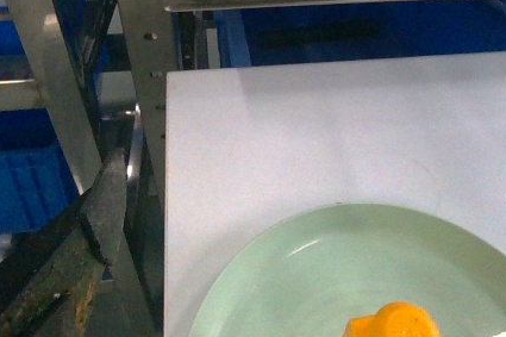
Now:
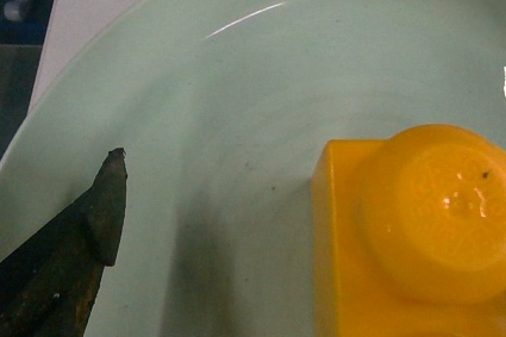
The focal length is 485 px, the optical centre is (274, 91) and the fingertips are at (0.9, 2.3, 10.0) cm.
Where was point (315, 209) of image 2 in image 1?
out of view
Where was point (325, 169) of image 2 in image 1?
[350, 335]
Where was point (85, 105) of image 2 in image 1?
[211, 326]
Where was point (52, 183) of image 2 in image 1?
out of view
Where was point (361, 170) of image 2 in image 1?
[368, 330]
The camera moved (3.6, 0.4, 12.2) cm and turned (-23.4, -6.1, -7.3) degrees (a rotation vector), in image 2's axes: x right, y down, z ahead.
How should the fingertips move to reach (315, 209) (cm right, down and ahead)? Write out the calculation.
Match in image 1: out of view, so can't triangulate
Depth by eye ≈ 10.8 cm
Right of the camera = (x − centre x) × depth / focal length = (315 − 274) × 10.8 / 485 = 0.9 cm
Down from the camera = (y − centre y) × depth / focal length = (209 − 91) × 10.8 / 485 = 2.6 cm
From the fingertips = (right, down, depth) − fingertips = (0.9, 2.6, 10.8) − (0.9, 2.3, 10.0) = (0.0, 0.3, 0.8) cm
Is that point where the fingertips would close? yes
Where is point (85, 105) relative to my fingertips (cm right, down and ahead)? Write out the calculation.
Match in image 1: (211, 326)
Lens distortion: small
Corrected for the turn = (211, 326) rotated by (23.4, 6.1, 7.3) degrees = (253, 106)
Disparity in x = 253 − 85 = 168 px
Pixels from centre = 253 − 274 = -21 px
Depth = (focal length × move right − pixels from centre × move ahead) / disparity = (485 × 3.6 − (-21) × 12.2) / 168 = (1746 − (-256.2)) / 168 = 2002.2 / 168 = 11.9 cm
Right of the camera = (x − centre x) × depth / focal length = (85 − 274) × 11.9 / 485 = -4.6 cm
Down from the camera = (y − centre y) × depth / focal length = (105 − 91) × 11.9 / 485 = 0.3 cm
From the fingertips = (right, down, depth) − fingertips = (-4.6, 0.3, 11.9) − (0.9, 2.3, 10.0) = (-5.5, -2.0, 1.9) cm
Is that point where the fingertips would close? no
